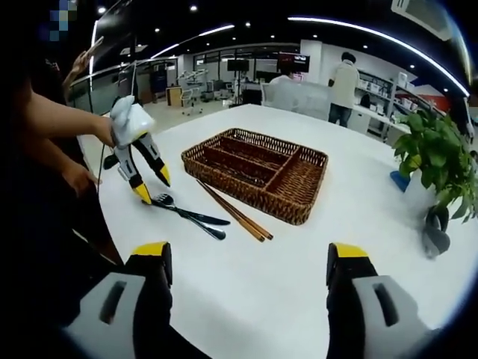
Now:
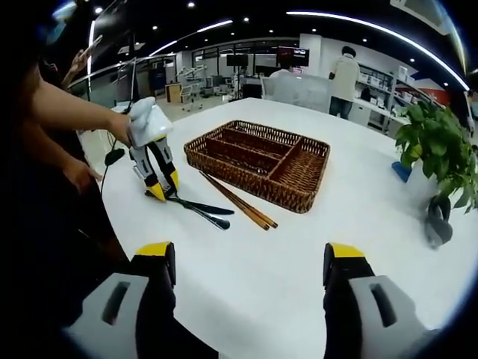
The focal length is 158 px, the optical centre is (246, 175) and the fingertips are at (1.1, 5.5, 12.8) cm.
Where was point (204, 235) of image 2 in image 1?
[199, 244]
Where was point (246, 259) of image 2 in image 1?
[241, 270]
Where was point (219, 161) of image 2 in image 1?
[216, 171]
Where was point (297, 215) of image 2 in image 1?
[293, 226]
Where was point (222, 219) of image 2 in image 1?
[217, 230]
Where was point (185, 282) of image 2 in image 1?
[182, 288]
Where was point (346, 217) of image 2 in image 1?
[343, 228]
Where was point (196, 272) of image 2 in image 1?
[193, 278]
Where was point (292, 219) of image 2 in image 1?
[288, 231]
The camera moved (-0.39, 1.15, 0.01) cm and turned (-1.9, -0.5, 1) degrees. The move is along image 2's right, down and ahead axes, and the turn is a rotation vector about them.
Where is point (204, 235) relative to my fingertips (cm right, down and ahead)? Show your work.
Match in image 1: (199, 244)
Lens distortion: small
With the camera's turn undone = (199, 244) rotated by (1.9, 0.5, -1) degrees = (202, 238)
Disparity in y = 238 - 235 = 3 px, too small to triangulate
Depth ≈ 25.6 cm
Right of the camera ≈ -7.5 cm
Down from the camera ≈ 10.6 cm
Offset = (right, down, depth) - fingertips = (-7.5, 10.6, 25.6) - (1.1, 5.5, 12.8) = (-8.6, 5.1, 12.8) cm
If I closed now, would that point be between the fingertips? no
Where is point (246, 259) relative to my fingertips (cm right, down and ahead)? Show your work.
Match in image 1: (241, 270)
Lens distortion: too large to triangulate
Depth ≈ 22.2 cm
Right of the camera ≈ 0.0 cm
Down from the camera ≈ 13.2 cm
Offset = (right, down, depth) - fingertips = (0.0, 13.2, 22.2) - (1.1, 5.5, 12.8) = (-1.1, 7.7, 9.4) cm
If I closed now, would that point be between the fingertips? no
